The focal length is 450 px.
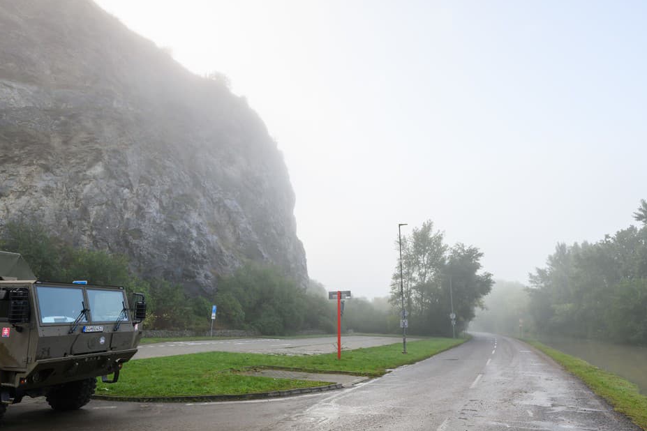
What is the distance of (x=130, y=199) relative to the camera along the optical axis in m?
45.3

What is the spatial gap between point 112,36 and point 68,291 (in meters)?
61.4

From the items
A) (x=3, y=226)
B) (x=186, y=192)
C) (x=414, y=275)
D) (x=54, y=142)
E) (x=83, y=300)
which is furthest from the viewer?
(x=414, y=275)

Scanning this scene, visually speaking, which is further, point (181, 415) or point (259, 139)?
point (259, 139)

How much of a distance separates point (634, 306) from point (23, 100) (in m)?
62.5

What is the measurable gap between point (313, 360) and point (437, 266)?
50.4 m

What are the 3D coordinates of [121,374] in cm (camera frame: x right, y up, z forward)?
(-637, -503, 1364)

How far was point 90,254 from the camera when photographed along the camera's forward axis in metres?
35.9

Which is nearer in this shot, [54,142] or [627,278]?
[54,142]

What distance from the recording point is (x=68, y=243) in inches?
1478

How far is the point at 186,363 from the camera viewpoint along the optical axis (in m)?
16.7

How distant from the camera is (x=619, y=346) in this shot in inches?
1777

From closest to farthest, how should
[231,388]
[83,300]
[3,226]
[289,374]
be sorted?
[83,300] < [231,388] < [289,374] < [3,226]

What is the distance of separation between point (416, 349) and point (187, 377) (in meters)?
19.7

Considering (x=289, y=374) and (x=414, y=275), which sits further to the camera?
(x=414, y=275)

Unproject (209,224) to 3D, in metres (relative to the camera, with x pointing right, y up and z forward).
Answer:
(-14.33, -1.19, 55.04)

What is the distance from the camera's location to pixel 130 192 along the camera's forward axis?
45460 millimetres

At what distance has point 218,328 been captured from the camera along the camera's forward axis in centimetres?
4293

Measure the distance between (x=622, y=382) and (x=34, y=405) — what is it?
1985 centimetres

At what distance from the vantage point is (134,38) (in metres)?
64.5

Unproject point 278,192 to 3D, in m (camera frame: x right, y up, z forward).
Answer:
(-8.02, 3.76, 78.06)

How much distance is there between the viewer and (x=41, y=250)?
111 ft

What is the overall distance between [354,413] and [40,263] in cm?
3291
